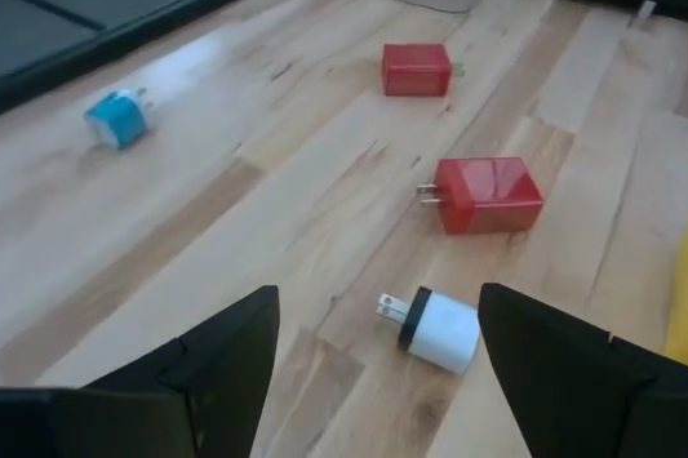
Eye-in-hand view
How much up or down, in tool terms, separates the jaws' aim from the small blue plug at pixel 119,119? Answer: 2.8 cm up
Up or down relative to the camera picture to get the arm pointing at the white plug at pixel 440,330? Answer: Down
Calculate the tool-frame translation, excluding approach, that aligns the gripper with the red block at pixel 416,69. Answer: 4.7 cm right, 6.4 cm up
Does the end effector have to travel left to line up with the white plug at pixel 440,330? Answer: No
Does the red plug at pixel 487,194 lie left or right of the jaws? Answer: Right
